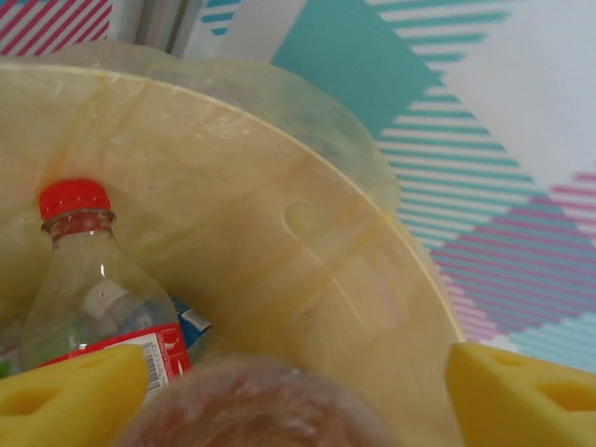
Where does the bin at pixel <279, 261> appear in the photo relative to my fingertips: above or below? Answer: above
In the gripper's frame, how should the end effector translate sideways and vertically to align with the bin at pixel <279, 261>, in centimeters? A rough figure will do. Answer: left 1; down 5
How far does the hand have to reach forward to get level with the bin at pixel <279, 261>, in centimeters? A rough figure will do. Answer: 13
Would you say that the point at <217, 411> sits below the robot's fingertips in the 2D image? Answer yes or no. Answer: yes
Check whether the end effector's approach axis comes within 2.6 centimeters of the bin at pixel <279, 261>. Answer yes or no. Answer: no
